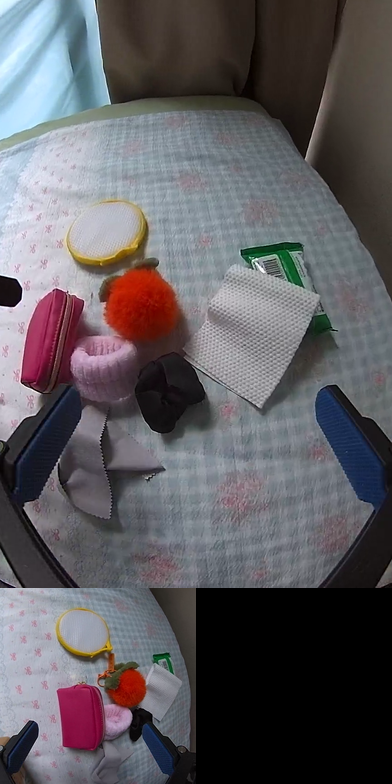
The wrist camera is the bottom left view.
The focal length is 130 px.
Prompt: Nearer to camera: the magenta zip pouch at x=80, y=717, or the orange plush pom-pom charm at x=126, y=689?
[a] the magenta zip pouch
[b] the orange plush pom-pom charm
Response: [a] the magenta zip pouch

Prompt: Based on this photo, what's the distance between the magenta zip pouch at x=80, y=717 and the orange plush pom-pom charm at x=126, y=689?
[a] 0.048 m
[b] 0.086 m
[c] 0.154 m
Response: [b] 0.086 m

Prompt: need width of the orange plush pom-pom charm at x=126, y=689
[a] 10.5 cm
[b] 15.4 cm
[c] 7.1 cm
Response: [c] 7.1 cm

